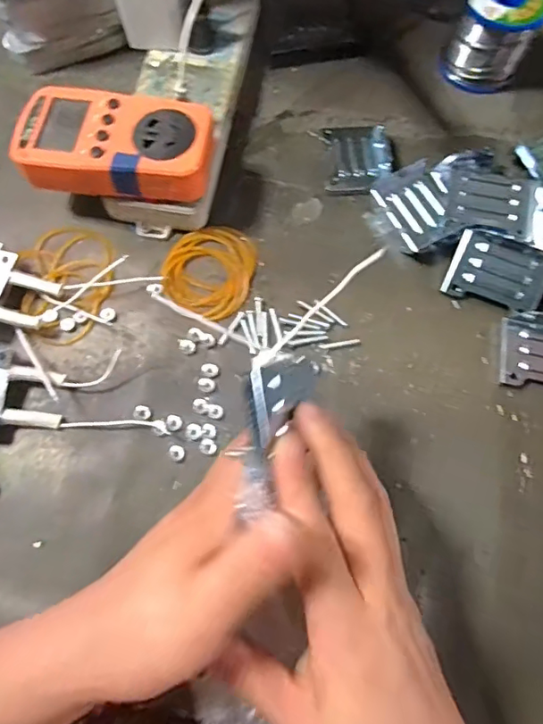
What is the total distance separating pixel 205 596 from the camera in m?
0.188

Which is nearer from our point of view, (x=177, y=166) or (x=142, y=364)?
(x=177, y=166)

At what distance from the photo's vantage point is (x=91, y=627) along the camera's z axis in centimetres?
20.5

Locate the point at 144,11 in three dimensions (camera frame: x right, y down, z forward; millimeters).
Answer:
(-93, -259, 358)

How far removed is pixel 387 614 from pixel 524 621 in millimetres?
151

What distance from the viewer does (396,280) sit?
37.1 centimetres

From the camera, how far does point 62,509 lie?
31.9cm

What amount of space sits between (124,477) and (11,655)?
12.1cm

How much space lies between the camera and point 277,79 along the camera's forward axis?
0.424 metres

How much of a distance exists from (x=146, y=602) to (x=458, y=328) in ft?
0.868

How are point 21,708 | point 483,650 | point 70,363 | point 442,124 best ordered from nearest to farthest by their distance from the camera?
point 21,708
point 483,650
point 70,363
point 442,124

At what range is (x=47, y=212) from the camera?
1.270ft

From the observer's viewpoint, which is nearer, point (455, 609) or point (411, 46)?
point (455, 609)

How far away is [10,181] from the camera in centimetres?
39.2

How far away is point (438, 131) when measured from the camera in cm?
41.5

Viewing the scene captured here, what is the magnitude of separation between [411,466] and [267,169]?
0.783ft

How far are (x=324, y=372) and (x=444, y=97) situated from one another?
0.261 metres

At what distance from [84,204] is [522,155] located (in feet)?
1.067

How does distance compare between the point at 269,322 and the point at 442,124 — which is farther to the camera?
the point at 442,124

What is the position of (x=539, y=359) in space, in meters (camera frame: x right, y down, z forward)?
(0.171, -0.004, 0.349)

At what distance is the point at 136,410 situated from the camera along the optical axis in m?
0.333

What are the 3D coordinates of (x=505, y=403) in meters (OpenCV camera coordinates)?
(0.148, 0.025, 0.347)

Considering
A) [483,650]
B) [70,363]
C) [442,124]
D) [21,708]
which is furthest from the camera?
[442,124]
